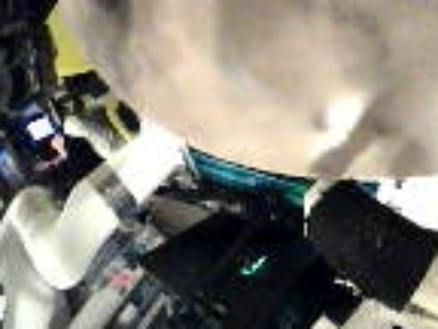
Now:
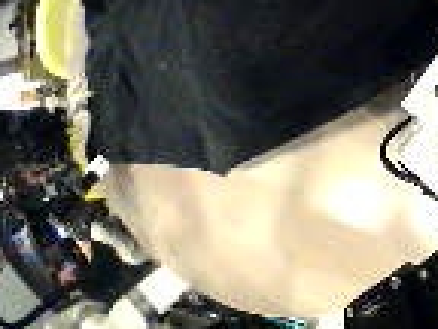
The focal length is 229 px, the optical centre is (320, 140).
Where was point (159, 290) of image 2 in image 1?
[136, 166]
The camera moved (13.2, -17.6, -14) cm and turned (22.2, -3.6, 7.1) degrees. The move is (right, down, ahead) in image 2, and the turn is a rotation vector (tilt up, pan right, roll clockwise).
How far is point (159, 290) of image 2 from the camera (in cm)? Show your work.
In image 1: (136, 166)
Lens distortion: too large to triangulate
Depth by eye ≈ 41.7 cm
